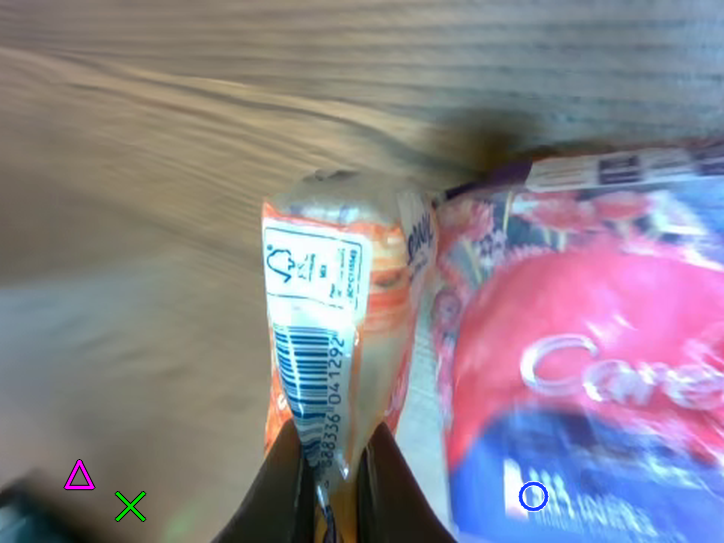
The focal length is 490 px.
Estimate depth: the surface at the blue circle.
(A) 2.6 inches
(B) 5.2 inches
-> B
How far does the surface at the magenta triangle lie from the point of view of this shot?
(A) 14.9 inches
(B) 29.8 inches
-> A
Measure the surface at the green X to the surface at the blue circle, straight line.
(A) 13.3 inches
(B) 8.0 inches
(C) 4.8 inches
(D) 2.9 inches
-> A
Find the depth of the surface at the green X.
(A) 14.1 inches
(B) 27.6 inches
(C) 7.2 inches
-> A
